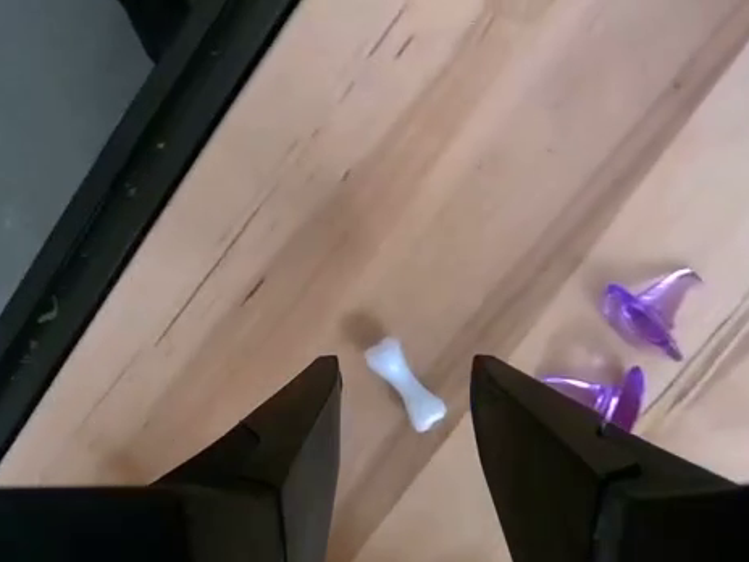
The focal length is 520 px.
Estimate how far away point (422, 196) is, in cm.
13.0
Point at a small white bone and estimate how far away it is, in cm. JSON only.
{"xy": [388, 362], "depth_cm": 13.4}
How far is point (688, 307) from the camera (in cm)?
12.9
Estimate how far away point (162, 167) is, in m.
0.13
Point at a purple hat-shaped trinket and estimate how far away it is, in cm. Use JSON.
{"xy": [638, 312], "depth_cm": 12.9}
